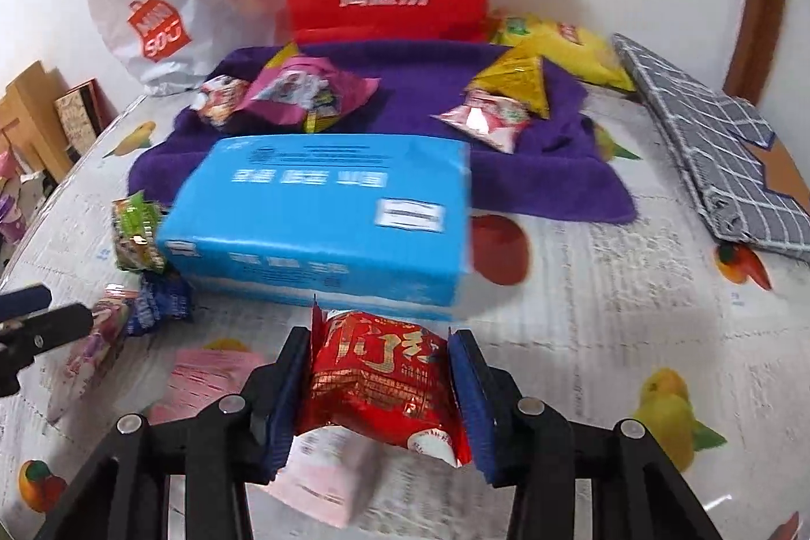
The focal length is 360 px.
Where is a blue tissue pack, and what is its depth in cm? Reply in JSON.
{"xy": [353, 221], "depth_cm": 14.8}
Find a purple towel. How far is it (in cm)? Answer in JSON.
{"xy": [555, 176], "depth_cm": 19.9}
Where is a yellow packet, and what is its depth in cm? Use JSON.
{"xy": [517, 75], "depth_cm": 25.5}
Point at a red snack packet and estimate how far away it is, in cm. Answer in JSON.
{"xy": [379, 374], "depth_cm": 9.5}
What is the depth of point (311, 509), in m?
0.117
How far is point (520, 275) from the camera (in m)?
0.192
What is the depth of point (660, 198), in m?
0.217
